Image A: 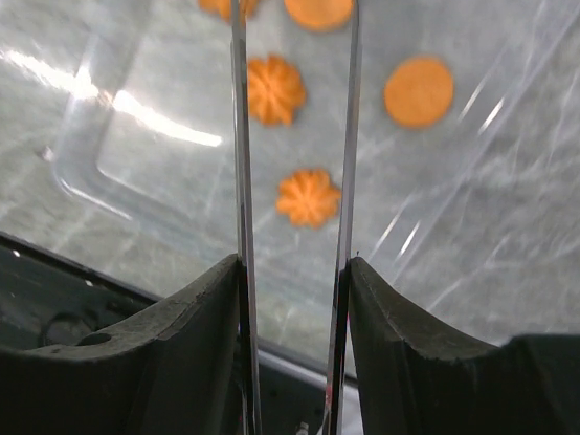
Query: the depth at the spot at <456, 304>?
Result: 309 mm
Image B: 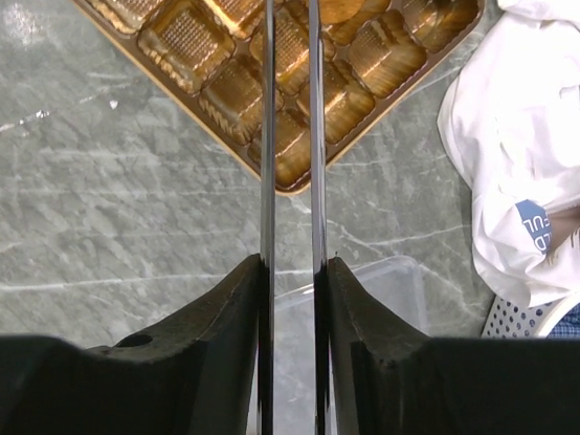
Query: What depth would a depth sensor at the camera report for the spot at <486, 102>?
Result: 312 mm
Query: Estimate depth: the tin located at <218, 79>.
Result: 249 mm
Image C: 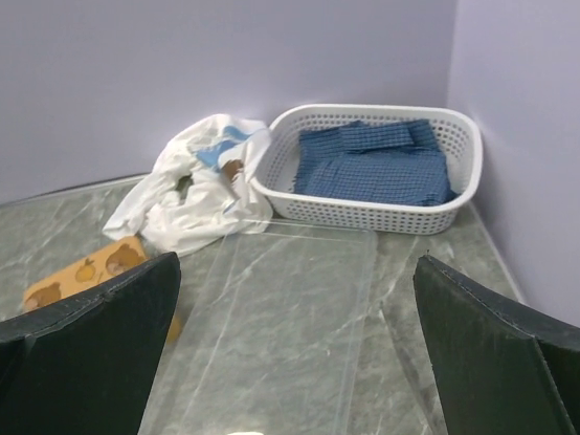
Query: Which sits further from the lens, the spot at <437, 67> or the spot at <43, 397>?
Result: The spot at <437, 67>
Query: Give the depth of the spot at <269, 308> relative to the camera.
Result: 597 mm
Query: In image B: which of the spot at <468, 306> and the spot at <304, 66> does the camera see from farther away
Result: The spot at <468, 306>
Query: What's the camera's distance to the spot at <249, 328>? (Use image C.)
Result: 583 mm
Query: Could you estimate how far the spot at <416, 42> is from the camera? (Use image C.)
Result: 681 mm
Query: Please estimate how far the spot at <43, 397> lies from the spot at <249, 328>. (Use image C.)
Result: 519 mm
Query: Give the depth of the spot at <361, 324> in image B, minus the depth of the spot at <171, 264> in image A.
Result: -230 mm
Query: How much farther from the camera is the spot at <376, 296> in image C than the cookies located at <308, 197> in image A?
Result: 301 mm
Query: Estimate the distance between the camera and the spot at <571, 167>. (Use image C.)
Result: 420 mm
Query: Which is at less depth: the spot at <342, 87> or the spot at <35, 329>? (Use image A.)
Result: The spot at <342, 87>
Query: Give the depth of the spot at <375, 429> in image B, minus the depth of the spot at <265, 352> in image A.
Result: -278 mm
